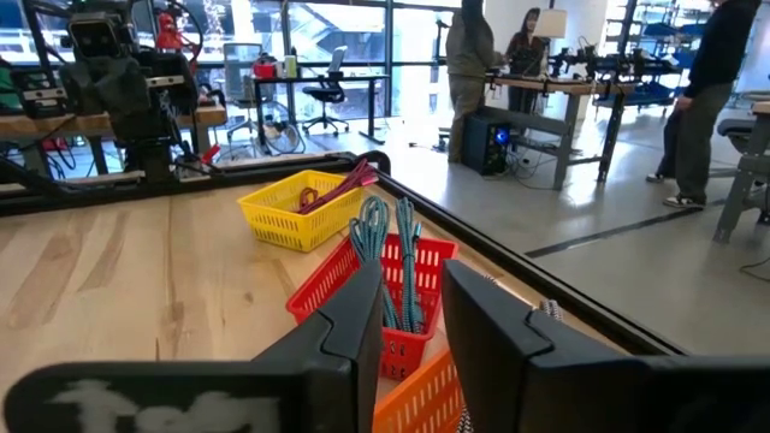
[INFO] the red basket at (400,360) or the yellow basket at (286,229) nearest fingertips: the red basket
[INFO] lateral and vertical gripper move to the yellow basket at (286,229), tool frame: left: 5.0 in; down: 5.0 in
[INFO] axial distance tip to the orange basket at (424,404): 3.1 in
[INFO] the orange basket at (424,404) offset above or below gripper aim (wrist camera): down: 5.0 in
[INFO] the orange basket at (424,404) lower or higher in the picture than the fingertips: lower
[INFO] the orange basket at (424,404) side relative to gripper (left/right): right
